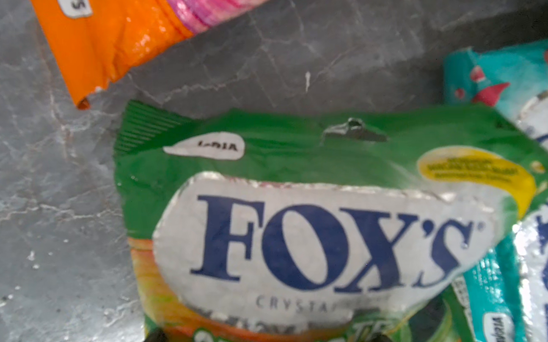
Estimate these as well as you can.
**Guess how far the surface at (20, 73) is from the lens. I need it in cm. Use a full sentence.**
The surface at (20, 73) lies at roughly 9.0 centimetres from the camera.

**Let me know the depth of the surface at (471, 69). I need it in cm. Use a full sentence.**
From the viewpoint of this photo, the surface at (471, 69) is 9.5 centimetres away.

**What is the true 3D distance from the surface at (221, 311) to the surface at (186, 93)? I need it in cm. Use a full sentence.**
From the surface at (221, 311) to the surface at (186, 93) it is 6.7 centimetres.

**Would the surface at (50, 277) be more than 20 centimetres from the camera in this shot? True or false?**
false

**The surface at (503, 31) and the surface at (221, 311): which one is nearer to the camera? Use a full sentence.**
Of the surface at (503, 31) and the surface at (221, 311), the one in front from the camera's view is the surface at (221, 311).

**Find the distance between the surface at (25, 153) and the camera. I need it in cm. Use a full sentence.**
The estimated depth of the surface at (25, 153) from the camera is 9.2 centimetres.

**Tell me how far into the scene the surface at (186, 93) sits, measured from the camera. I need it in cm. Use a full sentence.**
Along the camera's viewing axis, the surface at (186, 93) is 9.8 centimetres out.

